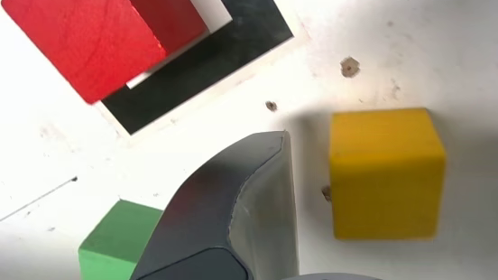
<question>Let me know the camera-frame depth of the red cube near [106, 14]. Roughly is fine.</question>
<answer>Approx. 11 cm.</answer>
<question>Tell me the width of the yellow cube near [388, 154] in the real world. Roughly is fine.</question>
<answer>Approx. 4 cm.</answer>
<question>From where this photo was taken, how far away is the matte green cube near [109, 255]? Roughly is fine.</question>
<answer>Approx. 17 cm.</answer>
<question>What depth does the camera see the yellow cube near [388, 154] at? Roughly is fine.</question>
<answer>Approx. 13 cm.</answer>
